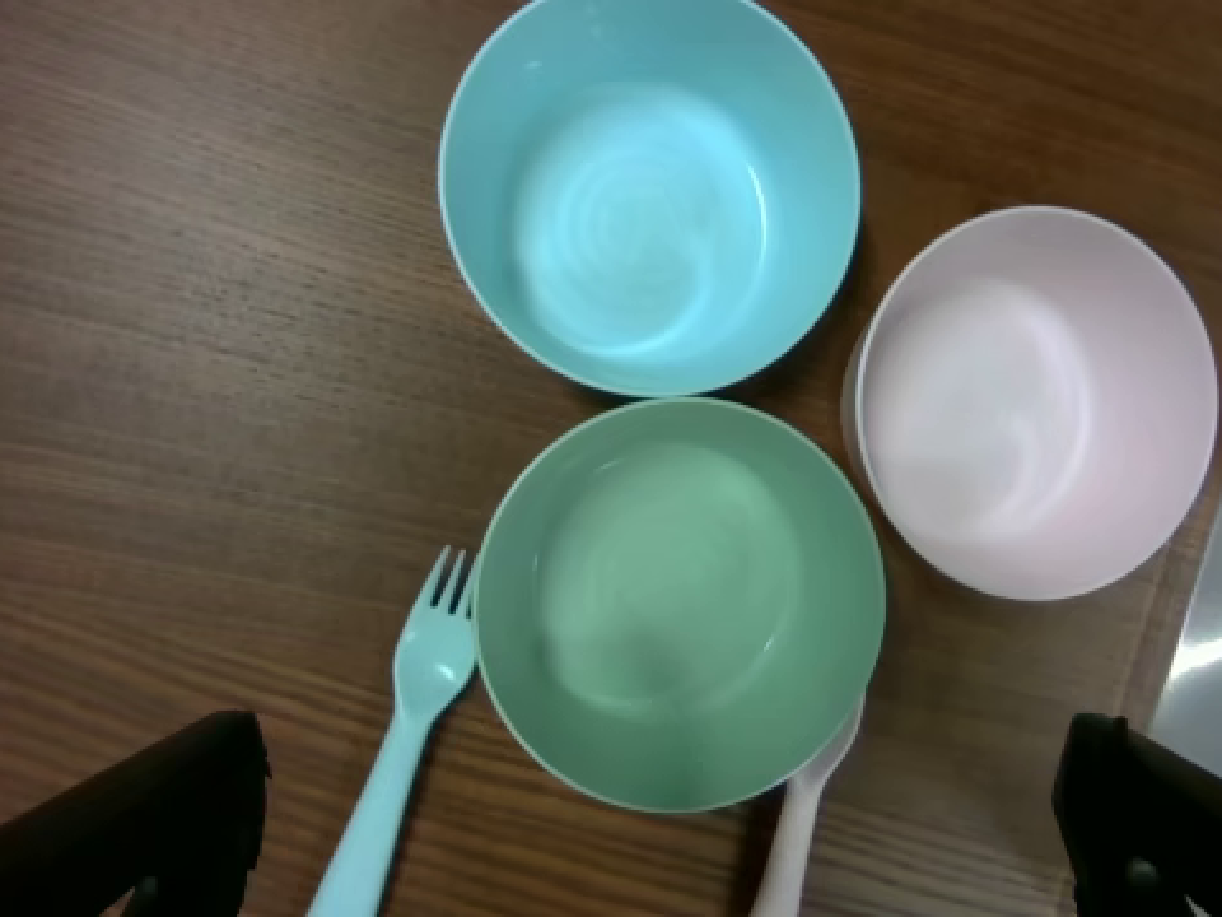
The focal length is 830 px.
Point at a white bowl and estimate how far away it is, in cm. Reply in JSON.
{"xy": [1029, 408], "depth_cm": 29.5}
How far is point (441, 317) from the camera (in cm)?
26.9
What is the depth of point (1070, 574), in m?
0.260
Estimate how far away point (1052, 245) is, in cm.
26.2
